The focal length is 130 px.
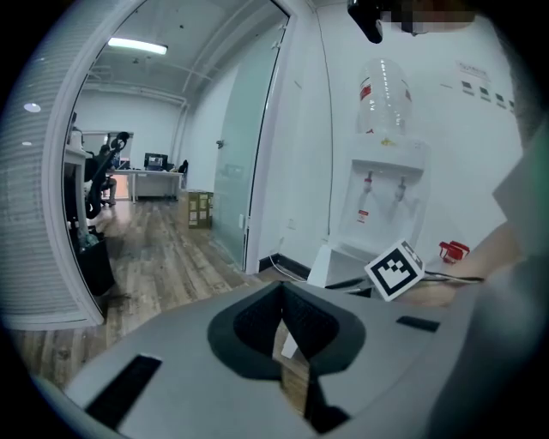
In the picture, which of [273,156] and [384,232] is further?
[273,156]

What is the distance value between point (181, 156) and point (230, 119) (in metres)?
3.014

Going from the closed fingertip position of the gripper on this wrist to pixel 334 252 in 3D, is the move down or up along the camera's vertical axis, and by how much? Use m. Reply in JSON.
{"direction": "down", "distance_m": 0.078}

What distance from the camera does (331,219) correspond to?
74.9cm

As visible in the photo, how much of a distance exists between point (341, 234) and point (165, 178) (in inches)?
162.18

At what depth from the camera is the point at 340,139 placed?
0.652 metres

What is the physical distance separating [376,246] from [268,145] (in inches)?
28.66

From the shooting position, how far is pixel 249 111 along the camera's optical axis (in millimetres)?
755

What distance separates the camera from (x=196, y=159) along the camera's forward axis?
221.7cm

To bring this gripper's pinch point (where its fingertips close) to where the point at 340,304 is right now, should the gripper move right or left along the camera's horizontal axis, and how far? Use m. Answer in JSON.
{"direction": "right", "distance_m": 0.030}

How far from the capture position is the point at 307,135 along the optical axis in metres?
0.779

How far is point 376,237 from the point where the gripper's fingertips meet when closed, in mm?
448

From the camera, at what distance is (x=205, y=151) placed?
6.323ft

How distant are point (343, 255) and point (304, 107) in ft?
3.253

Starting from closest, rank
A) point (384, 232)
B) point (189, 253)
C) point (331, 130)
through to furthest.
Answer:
point (384, 232)
point (331, 130)
point (189, 253)

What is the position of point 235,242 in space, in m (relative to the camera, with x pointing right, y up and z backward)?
(-0.308, -0.176, -0.933)

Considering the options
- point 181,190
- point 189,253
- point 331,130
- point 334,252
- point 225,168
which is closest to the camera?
point 334,252

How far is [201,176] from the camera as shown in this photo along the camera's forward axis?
2.066m

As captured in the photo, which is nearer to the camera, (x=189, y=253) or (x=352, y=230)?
(x=352, y=230)

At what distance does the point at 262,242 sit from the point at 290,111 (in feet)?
3.002

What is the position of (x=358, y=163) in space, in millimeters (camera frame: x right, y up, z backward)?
(293, 200, -402)

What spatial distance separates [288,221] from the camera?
3.120 feet

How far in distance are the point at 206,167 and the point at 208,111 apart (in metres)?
1.272

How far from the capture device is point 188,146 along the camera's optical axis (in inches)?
105.80

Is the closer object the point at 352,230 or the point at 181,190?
the point at 352,230

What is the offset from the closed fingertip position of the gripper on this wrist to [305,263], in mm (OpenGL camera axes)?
(200, -270, -782)

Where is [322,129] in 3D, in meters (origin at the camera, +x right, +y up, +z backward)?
(0.289, 0.575, -0.707)
